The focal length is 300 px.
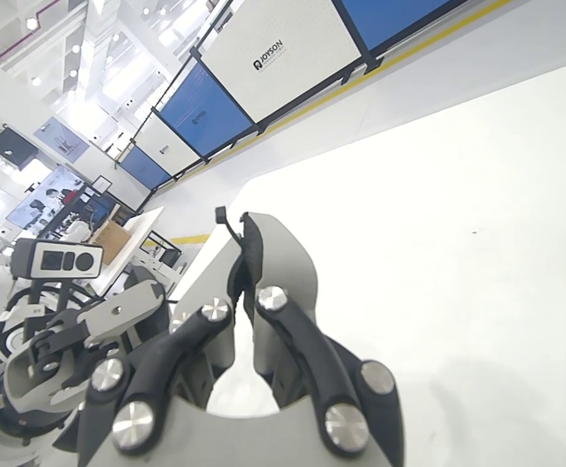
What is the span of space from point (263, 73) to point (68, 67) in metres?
4.223

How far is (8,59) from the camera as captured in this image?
3.858 m

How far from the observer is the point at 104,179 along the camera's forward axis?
14.831 ft

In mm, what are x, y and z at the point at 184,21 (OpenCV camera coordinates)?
(-1646, -3542, 4445)

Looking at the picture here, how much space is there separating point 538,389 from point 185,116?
3.773m

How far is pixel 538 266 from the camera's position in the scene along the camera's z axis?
239 millimetres

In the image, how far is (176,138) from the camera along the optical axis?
3731mm

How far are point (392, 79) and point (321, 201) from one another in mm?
1905

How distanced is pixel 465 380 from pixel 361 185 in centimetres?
28.5

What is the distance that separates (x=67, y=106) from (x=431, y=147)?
6.162m

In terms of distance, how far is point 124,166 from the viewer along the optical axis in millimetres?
4774

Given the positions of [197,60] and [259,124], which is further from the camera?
[259,124]

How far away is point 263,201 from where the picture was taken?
622mm

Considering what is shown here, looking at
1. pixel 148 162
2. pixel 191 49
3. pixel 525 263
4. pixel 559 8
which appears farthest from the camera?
pixel 148 162

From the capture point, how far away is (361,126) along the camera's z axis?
6.152ft

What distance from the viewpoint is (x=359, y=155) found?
1.613ft

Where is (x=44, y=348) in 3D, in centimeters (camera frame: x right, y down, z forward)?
(-15.4, 7.4, 15.8)

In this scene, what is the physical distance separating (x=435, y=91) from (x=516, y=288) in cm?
173.1

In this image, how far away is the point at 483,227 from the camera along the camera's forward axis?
28.5 centimetres

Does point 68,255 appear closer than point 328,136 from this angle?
Yes

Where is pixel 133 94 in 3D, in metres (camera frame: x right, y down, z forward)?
(-2.659, -2.506, 4.636)

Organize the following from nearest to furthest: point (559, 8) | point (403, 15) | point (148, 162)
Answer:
1. point (559, 8)
2. point (403, 15)
3. point (148, 162)

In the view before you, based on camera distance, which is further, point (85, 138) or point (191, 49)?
point (85, 138)
